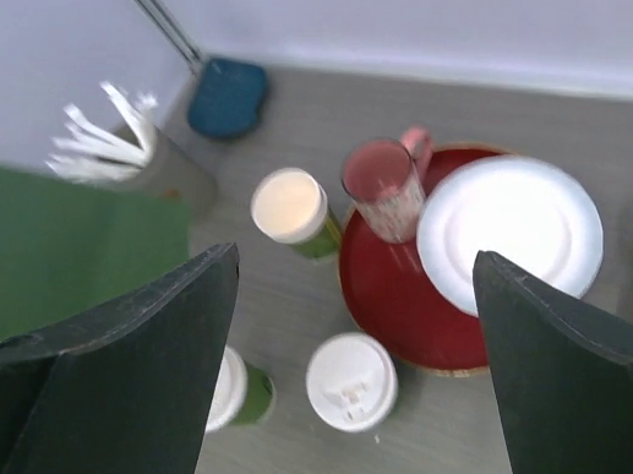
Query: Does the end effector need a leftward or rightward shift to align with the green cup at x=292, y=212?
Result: I'm going with left.
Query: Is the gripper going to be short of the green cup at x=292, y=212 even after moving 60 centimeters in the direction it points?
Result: No
